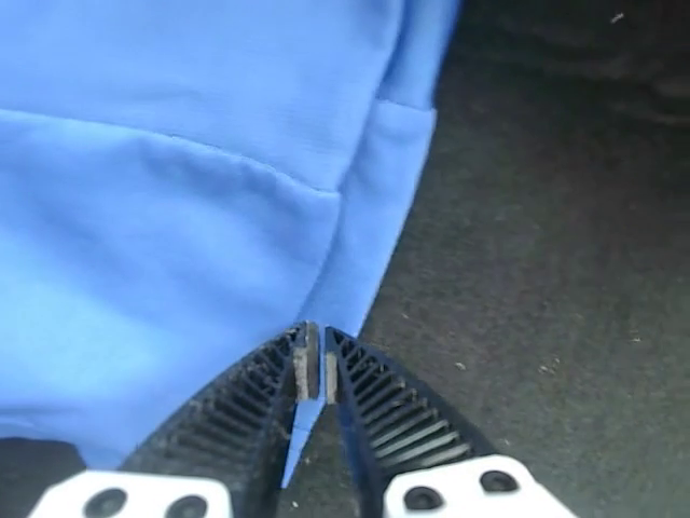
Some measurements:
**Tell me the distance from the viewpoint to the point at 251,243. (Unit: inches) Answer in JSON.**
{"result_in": 5.0}

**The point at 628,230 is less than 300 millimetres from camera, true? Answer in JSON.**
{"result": true}

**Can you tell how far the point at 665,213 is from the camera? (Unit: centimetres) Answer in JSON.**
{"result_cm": 14.0}

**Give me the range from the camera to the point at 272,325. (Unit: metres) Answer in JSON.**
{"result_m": 0.131}

